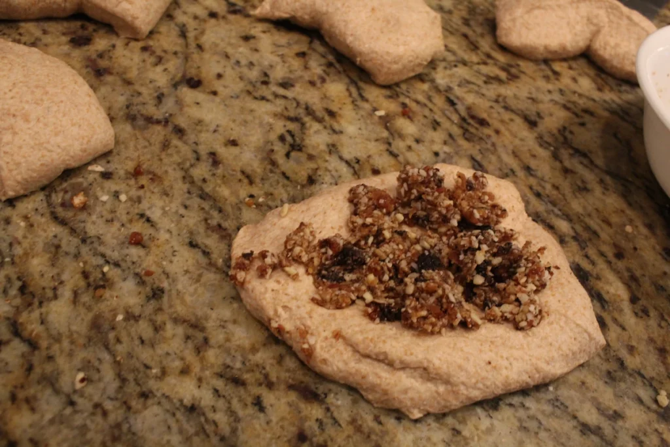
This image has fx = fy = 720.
For the whole wheat dough at (414, 352), the width is 91 millimeters.
From the lens, the whole wheat dough at (414, 352) is about 261 millimeters away.
The actual length of the whole wheat dough at (414, 352) is close to 135 millimeters.
